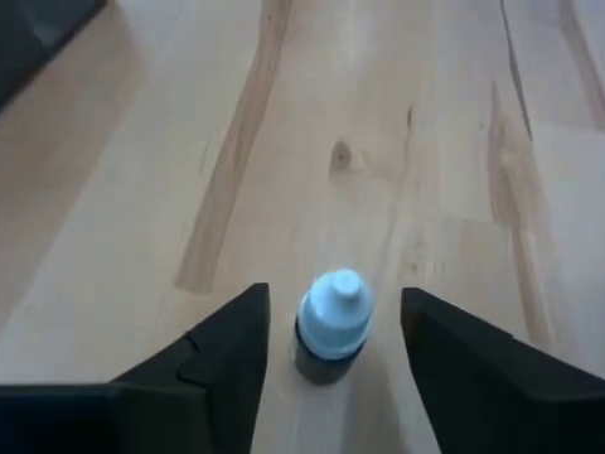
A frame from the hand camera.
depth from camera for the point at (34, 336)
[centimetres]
Maybe 11.8 centimetres.
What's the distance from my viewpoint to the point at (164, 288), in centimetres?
The depth is 13.0 centimetres.
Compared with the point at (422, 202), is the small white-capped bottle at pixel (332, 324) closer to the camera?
Yes
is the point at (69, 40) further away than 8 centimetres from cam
Yes
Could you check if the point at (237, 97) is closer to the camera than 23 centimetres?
Yes
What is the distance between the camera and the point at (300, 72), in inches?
That's 7.6 inches.
